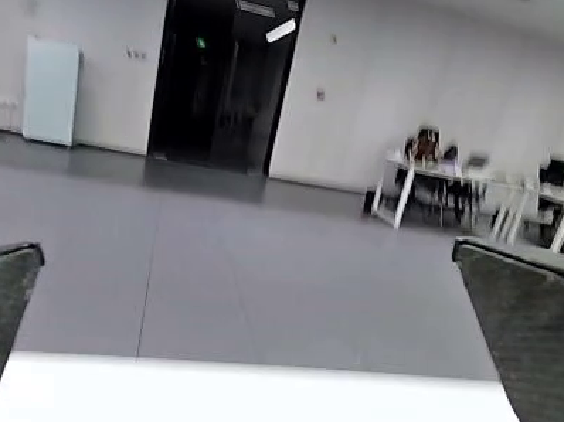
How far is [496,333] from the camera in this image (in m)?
0.081

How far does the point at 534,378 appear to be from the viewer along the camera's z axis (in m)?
0.069

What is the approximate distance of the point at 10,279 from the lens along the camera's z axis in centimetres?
8.4

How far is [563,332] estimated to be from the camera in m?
0.064

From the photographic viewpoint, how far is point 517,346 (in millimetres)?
74

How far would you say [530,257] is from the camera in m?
0.075

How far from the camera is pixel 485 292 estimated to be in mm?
85

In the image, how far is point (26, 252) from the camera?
90mm
